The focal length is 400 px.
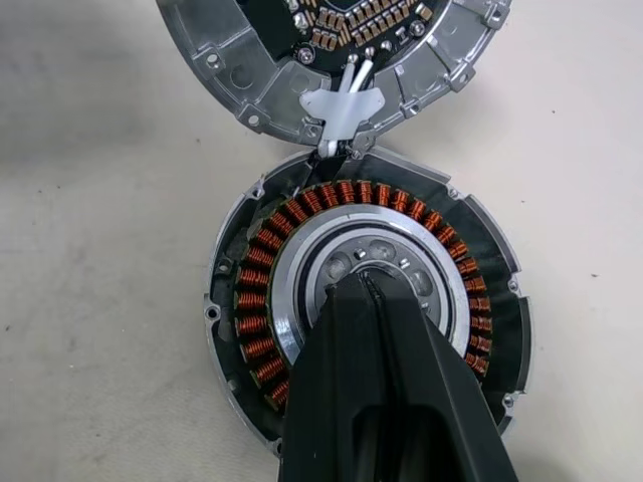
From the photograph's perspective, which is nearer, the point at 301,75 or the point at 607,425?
the point at 301,75

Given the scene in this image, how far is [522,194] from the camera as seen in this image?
0.169m

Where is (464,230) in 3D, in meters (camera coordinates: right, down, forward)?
(0.046, -0.003, 0.126)

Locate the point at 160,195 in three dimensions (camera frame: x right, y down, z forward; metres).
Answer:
(-0.049, -0.014, 0.122)

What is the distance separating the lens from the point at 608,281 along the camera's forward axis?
165 mm

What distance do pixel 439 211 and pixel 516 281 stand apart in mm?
31

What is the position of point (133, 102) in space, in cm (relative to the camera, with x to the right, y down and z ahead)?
(-6.1, -4.5, 13.0)

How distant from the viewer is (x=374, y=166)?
0.399ft

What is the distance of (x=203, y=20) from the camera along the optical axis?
0.082m

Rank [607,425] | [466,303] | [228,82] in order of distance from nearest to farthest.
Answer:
[228,82] → [466,303] → [607,425]

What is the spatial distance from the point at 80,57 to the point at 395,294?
0.423 ft

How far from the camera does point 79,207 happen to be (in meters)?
0.115

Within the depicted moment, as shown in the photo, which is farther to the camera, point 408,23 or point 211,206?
point 211,206

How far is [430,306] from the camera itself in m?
0.110

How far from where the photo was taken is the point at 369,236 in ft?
0.370

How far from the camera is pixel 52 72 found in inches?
4.95

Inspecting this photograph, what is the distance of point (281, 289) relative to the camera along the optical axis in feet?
0.331

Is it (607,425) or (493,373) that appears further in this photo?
(607,425)

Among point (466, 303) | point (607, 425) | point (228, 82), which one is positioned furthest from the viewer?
point (607, 425)

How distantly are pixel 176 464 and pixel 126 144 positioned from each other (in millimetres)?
94

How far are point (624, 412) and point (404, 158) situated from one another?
0.414 feet

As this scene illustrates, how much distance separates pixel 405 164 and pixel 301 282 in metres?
0.049

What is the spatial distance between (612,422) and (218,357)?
145 millimetres
